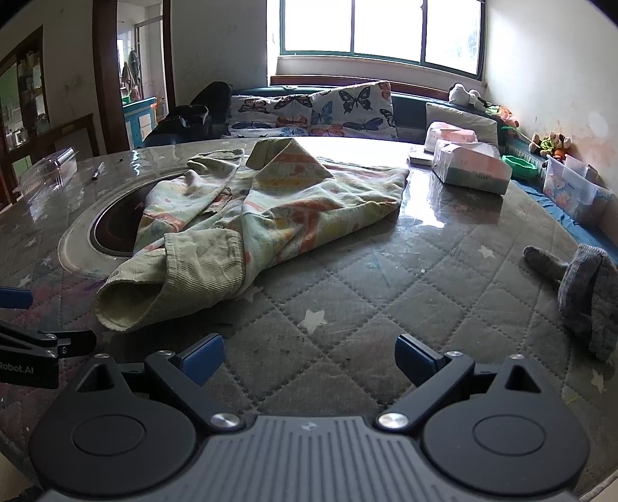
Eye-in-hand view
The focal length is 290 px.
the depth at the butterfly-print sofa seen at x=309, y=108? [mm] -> About 1711 mm from the camera.
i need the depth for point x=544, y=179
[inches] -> It's 50.6 in away.
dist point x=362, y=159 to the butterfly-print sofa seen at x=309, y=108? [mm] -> Roughly 1505 mm in a straight line.
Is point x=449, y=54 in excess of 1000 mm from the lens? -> yep
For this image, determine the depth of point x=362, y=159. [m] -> Roughly 0.484 m.
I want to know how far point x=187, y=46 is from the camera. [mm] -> 1582 mm or so.
